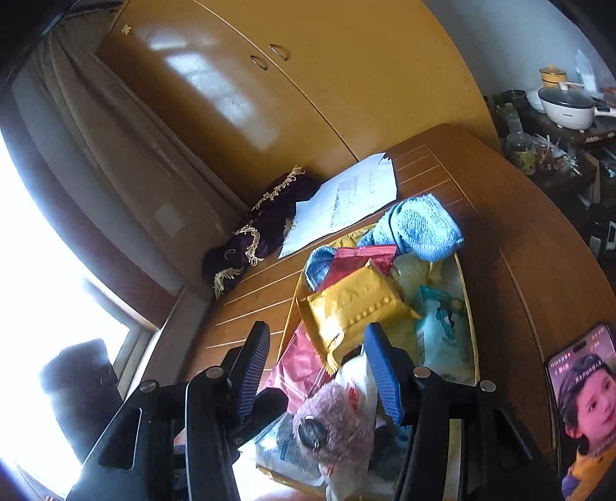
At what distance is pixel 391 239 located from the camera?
235 millimetres

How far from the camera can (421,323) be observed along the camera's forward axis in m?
0.16

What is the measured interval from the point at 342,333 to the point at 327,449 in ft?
0.26

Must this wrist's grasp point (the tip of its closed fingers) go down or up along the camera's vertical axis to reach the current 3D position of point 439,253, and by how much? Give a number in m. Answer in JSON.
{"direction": "up", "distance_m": 0.047}

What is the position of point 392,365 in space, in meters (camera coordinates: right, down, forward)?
(0.030, 0.038, 0.082)

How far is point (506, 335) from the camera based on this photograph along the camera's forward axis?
144 millimetres

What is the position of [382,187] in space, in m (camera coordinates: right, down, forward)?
(0.134, -0.152, 0.438)

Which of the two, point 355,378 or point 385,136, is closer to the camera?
point 355,378

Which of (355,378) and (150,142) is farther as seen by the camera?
(150,142)

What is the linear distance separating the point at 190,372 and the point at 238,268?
0.990 ft

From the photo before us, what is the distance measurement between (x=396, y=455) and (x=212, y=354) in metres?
0.43

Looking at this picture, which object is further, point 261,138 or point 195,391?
point 261,138

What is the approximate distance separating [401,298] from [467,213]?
181mm

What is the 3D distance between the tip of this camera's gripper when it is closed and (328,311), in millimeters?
43

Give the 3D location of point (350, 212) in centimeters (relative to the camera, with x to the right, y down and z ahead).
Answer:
(7.2, -10.3, 45.3)

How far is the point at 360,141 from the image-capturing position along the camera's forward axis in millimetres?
574

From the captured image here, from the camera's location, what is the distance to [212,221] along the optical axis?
665 millimetres

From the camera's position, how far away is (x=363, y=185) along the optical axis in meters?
0.50

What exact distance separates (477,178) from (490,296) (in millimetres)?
208

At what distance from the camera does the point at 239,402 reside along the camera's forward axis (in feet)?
0.23

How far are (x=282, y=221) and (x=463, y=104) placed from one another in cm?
60.1

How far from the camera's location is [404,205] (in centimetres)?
21.8

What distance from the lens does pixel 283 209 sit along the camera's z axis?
628 millimetres

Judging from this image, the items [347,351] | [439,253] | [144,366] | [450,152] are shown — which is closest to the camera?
[347,351]

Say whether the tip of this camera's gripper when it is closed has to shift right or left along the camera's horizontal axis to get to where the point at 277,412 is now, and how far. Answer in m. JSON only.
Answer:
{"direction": "left", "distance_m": 0.021}

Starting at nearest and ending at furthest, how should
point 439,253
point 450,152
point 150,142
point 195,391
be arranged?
point 195,391, point 439,253, point 450,152, point 150,142

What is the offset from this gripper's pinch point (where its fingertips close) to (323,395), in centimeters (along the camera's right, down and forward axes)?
(0.5, 4.6, 0.5)
